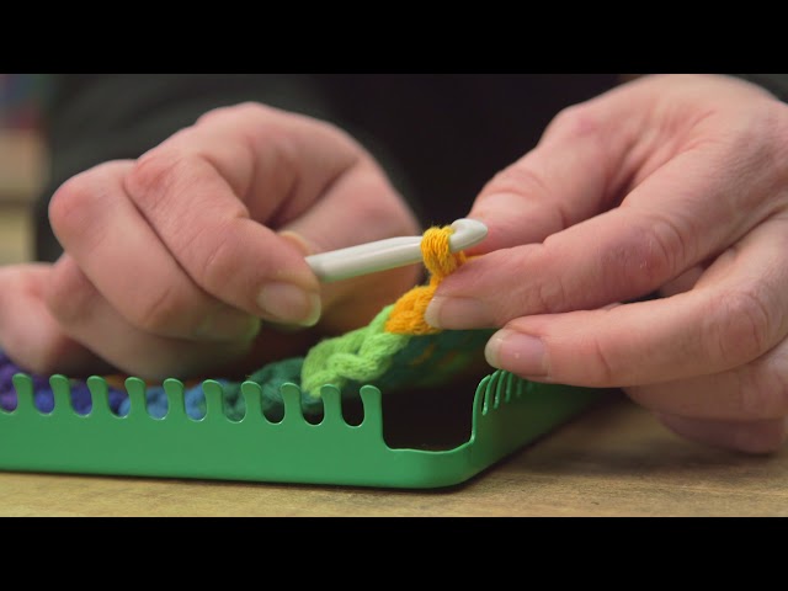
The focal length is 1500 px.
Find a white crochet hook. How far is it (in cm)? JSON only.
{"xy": [388, 253], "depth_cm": 48.6}
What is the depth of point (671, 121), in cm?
53.8
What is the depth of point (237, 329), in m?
0.536
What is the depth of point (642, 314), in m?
0.472
